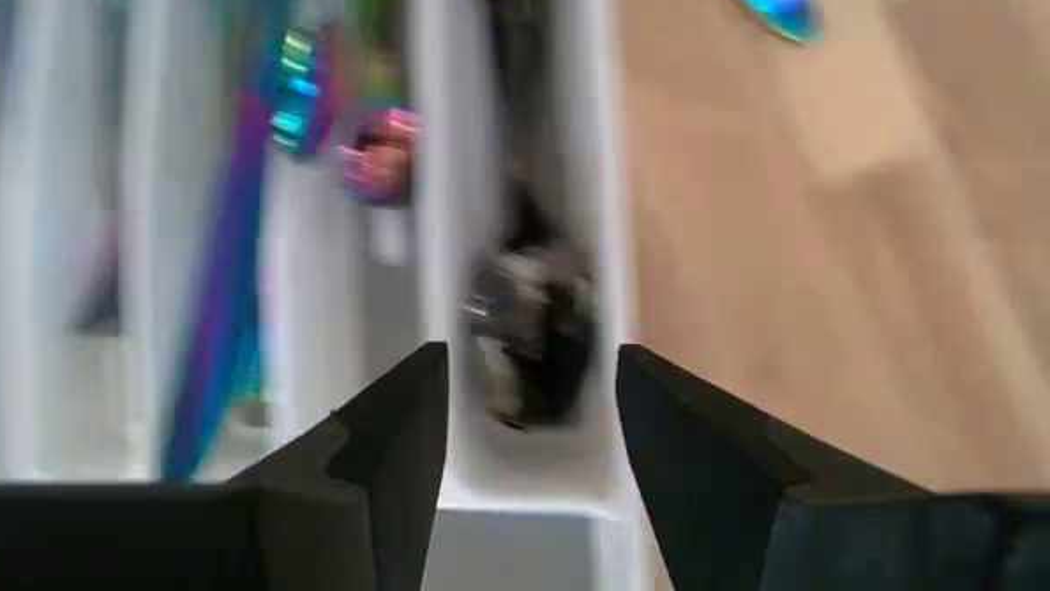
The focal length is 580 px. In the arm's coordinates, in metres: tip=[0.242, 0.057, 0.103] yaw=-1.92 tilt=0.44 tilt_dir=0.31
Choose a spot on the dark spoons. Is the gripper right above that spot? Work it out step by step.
Dark spoons: pixel (530, 329)
Spot straight below the gripper: (585, 322)
Gap right in the picture ≈ -0.017 m
Gap up in the picture ≈ -0.002 m
Picture right, in the arm's axes = (cos(yaw), sin(yaw)) = (cos(-1.92), sin(-1.92)) = (-0.342, -0.940)
Picture up, in the arm's axes = (-sin(yaw), cos(yaw)) = (0.940, -0.342)
Move = gap right × picture right + gap up × picture up = -0.017 × (-0.342, -0.940) + (-0.002) × (0.940, -0.342) = (0.004, 0.017) m
New position = tip + move = (0.242, 0.057) + (0.004, 0.017) = (0.246, 0.074) m
Length of the move = √(0.004² + 0.017²) = 0.017 m
Lined up (within 0.02 m)? 0.017 < 0.02, so yes
